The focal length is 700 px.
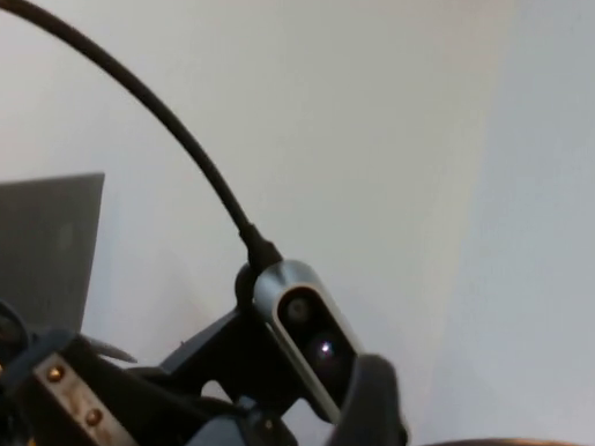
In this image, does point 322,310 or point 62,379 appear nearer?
point 62,379

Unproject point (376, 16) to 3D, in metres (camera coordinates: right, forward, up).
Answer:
(0.077, 0.689, 0.203)

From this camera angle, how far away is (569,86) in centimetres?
60.1

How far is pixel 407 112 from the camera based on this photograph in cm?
67.1

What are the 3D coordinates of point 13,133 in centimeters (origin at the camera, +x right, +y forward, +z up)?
(-34.0, 85.1, 10.7)

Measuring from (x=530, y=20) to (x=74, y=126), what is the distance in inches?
19.87

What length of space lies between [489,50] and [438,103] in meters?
0.066

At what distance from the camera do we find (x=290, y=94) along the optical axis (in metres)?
0.710

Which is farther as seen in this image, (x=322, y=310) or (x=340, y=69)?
(x=340, y=69)

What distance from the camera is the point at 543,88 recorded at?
622 millimetres

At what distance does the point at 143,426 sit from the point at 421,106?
53.0 centimetres

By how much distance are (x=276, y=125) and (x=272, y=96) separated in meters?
0.031

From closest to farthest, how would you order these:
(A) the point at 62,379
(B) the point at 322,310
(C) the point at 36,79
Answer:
(A) the point at 62,379
(B) the point at 322,310
(C) the point at 36,79

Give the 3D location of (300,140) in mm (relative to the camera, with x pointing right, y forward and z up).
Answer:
(3, 701, 83)

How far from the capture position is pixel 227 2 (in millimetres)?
743

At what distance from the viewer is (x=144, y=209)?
0.749m

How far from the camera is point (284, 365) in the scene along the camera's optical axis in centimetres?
26.7

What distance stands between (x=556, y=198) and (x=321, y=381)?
0.408 metres

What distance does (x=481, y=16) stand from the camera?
65.6 centimetres

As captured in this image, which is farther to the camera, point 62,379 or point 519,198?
point 519,198

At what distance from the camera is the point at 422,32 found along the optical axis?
0.673 m

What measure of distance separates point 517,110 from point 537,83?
29mm

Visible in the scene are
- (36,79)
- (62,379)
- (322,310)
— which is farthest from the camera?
(36,79)
